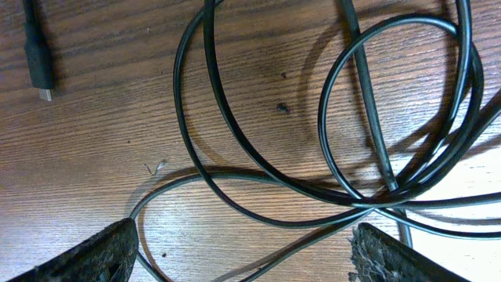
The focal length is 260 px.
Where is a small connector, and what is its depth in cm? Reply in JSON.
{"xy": [37, 50], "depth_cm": 13.5}
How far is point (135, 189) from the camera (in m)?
0.165
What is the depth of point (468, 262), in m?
0.129
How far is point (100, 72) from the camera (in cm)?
13.8
